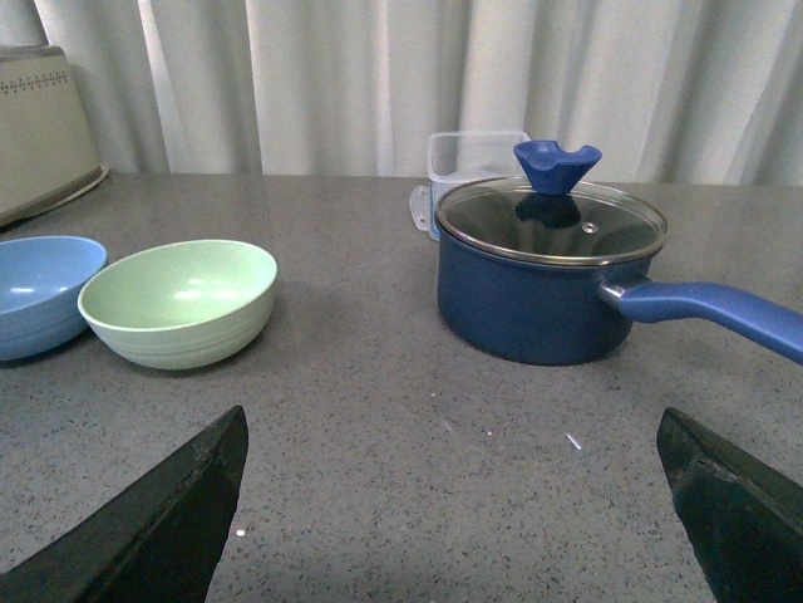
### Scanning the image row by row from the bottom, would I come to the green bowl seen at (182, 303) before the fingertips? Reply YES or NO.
NO

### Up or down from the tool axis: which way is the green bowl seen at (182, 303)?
down

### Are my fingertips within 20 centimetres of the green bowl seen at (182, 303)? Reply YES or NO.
NO

